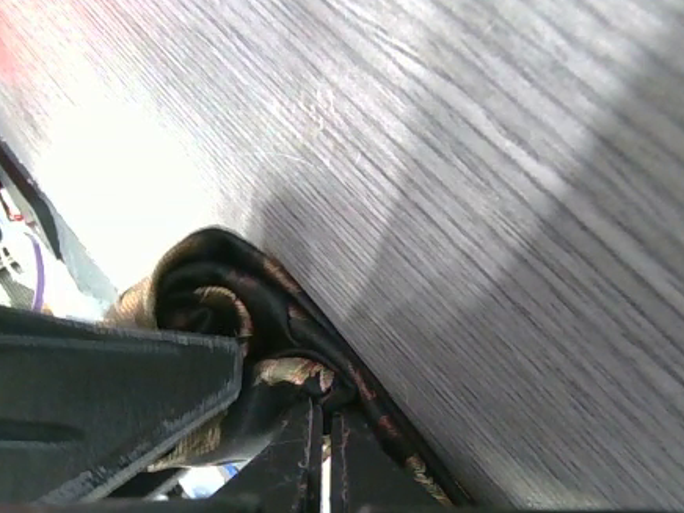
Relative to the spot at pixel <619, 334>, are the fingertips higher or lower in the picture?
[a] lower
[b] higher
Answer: a
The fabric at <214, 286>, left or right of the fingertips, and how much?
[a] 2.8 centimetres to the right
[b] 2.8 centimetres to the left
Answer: b
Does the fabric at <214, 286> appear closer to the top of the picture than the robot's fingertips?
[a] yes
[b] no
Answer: a
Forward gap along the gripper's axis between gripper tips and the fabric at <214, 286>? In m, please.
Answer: 0.021 metres
